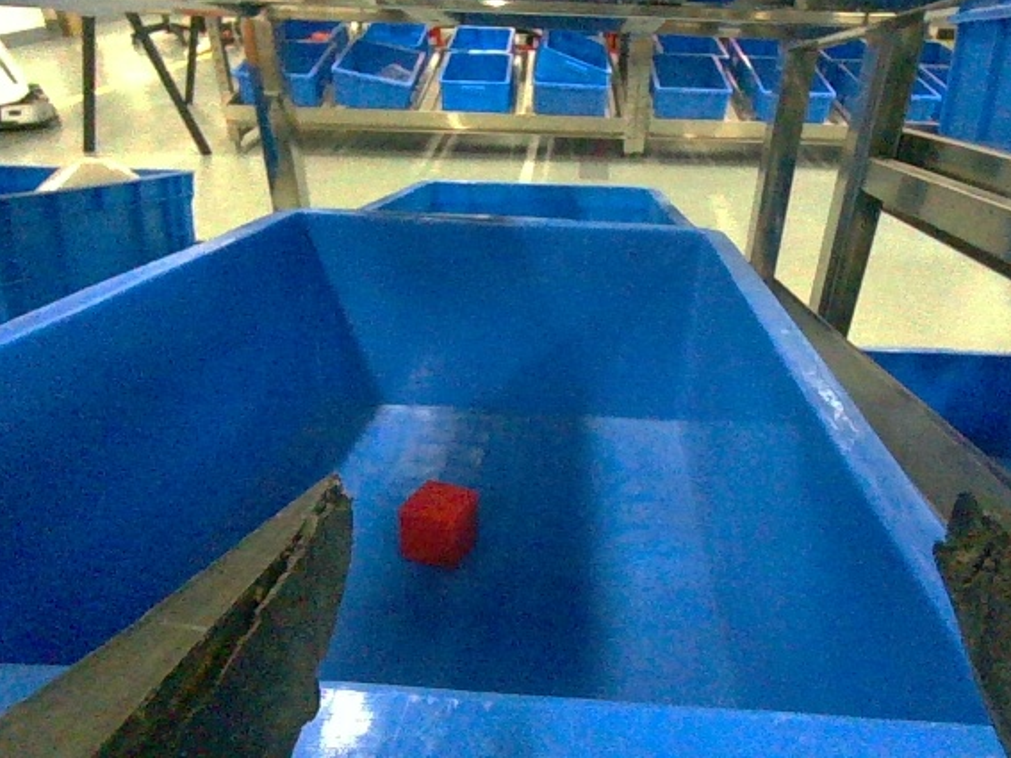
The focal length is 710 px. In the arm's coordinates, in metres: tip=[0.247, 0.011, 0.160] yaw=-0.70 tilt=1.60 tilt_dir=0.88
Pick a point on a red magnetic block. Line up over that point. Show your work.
Red magnetic block: pixel (439, 512)
Going straight down, the gripper lands at: (627, 756)
Error right in the image ~ -0.095 m
Error up in the image ~ 0.240 m
Image right, in the arm's axes = (cos(yaw), sin(yaw)) = (cos(-0.70), sin(-0.70)) = (0.765, -0.644)
Image up, in the arm's axes = (-sin(yaw), cos(yaw)) = (0.644, 0.765)
Move = error right * image right + error up * image up = -0.095 * (0.765, -0.644) + 0.240 * (0.644, 0.765) = (0.082, 0.245) m
New position = tip + move = (0.247, 0.011) + (0.082, 0.245) = (0.329, 0.256) m
Length of the move = sqrt(0.082**2 + 0.245**2) = 0.258 m
Lined up before the move (within 0.02 m)? 0.258 >= 0.02, so no
